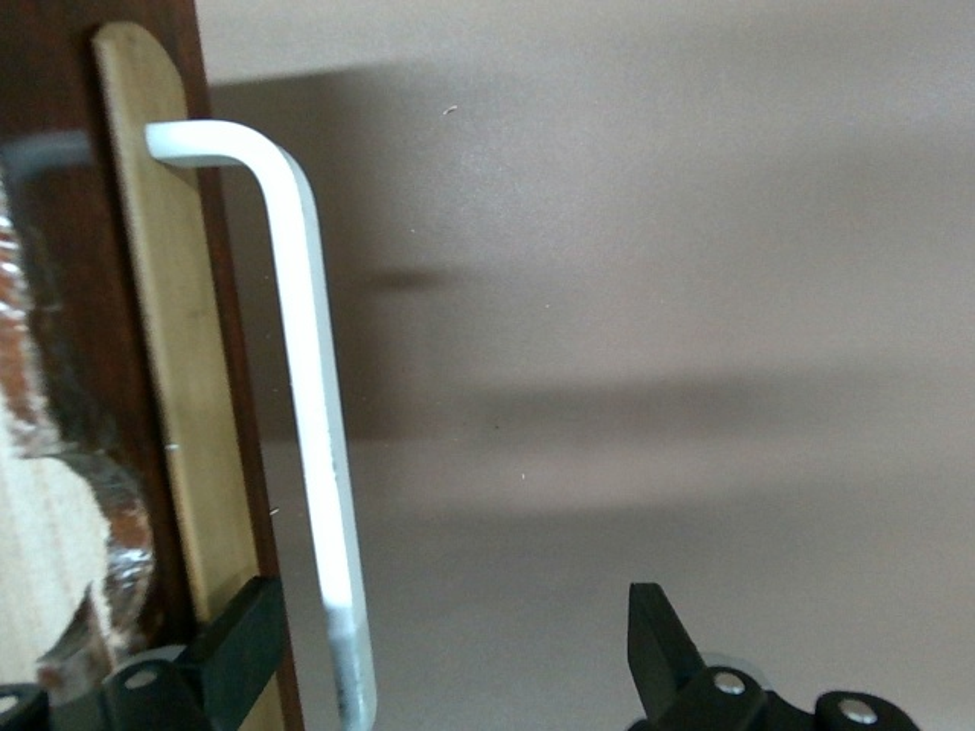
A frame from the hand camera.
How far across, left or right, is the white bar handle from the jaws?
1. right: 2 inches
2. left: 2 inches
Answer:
2
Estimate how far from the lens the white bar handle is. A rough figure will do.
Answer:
5 inches
